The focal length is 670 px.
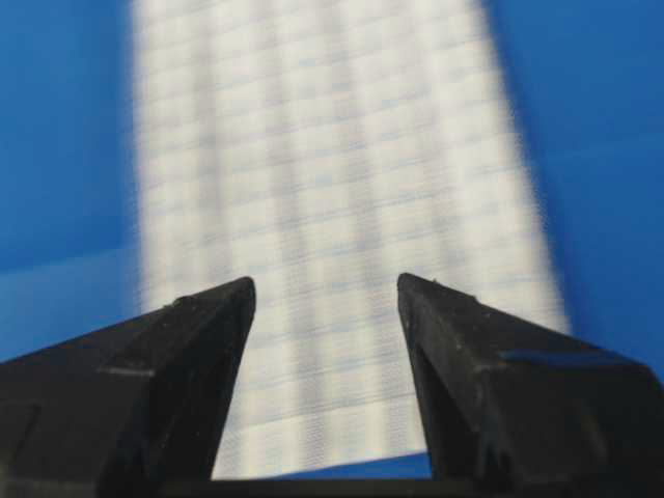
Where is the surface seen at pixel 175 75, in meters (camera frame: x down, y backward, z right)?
(-0.071, -0.260, -0.058)

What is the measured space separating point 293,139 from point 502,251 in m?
0.084

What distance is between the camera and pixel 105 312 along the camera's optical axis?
23.6 centimetres

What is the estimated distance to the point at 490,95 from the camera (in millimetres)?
238

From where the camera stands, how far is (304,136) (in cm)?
24.4

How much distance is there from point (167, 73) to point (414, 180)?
0.348ft

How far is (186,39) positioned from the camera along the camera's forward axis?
0.868ft

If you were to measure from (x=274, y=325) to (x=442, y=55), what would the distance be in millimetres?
116

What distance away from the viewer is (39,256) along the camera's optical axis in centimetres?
24.8

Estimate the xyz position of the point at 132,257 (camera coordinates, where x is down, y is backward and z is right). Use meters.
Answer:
(0.000, -0.242, -0.070)

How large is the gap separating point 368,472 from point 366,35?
6.12 inches

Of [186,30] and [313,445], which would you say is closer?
[313,445]

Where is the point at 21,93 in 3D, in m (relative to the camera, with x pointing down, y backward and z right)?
(-0.068, -0.277, -0.126)

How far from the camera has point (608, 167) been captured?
0.224m

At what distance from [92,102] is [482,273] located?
166mm

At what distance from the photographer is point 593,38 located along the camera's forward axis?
240 millimetres

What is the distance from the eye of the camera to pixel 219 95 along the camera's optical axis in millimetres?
252

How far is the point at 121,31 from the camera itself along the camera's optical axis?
277 millimetres

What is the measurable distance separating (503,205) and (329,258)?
2.40 inches
